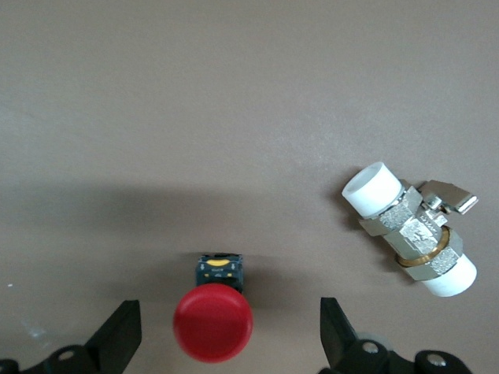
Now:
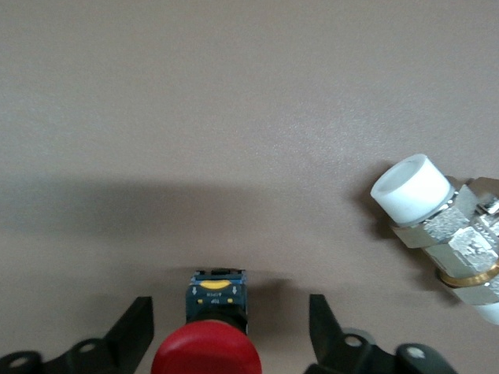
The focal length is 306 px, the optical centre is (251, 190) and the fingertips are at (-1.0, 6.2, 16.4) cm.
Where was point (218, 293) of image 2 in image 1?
[220, 268]
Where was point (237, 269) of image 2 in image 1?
[235, 254]
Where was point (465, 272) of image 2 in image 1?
[414, 255]
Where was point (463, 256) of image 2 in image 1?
[411, 241]
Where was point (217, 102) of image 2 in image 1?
[219, 118]
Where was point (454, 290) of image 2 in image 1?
[406, 269]
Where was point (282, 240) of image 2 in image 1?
[271, 231]
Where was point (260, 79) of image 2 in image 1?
[254, 99]
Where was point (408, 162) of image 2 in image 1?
[371, 168]
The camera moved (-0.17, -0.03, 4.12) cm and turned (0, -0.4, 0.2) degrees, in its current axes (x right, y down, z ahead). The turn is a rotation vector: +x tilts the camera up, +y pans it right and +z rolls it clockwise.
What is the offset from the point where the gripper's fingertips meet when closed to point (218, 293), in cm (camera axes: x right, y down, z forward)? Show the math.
In image 1: (220, 268)
Lens distortion: small
Without the rotation = (220, 268) rotated by (0, 0.4, -0.2) degrees = (222, 268)
Shift in y = 268 - 293 = -25 px
Pixels from centre = 268 - 190 = 78 px
Depth = (focal length * move down - pixels from centre * move ahead) / shift = (306 * (-0.03) - 78 * 4.12) / (-25) = (-9.18 - 321.36) / (-25) = -330.54 / (-25) = 13.2 cm
Right of the camera = (x - centre x) * depth / focal length = (218 - 251) * 13.2 / 306 = -1.4 cm
Down from the camera = (y - centre y) * depth / focal length = (293 - 190) * 13.2 / 306 = 4.4 cm
From the fingertips = (right, down, depth) - fingertips = (-1.4, 4.4, 13.2) - (-1.0, 6.2, 16.4) = (-0.4, -1.8, -3.2) cm
Between the fingers? no
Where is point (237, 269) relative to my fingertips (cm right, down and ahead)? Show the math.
In image 1: (235, 254)
Lens distortion: small
Without the rotation = (235, 254) rotated by (0, 0.4, -0.2) degrees = (237, 254)
Shift in y = 254 - 269 = -15 px
Pixels from centre = 254 - 190 = 64 px
Depth = (focal length * move down - pixels from centre * move ahead) / shift = (306 * (-0.03) - 64 * 4.12) / (-15) = (-9.18 - 263.68) / (-15) = -272.86 / (-15) = 18.2 cm
Right of the camera = (x - centre x) * depth / focal length = (237 - 251) * 18.2 / 306 = -0.8 cm
Down from the camera = (y - centre y) * depth / focal length = (269 - 190) * 18.2 / 306 = 4.7 cm
From the fingertips = (right, down, depth) - fingertips = (-0.8, 4.7, 18.2) - (-1.0, 6.2, 16.4) = (0.2, -1.5, 1.8) cm
Between the fingers? no
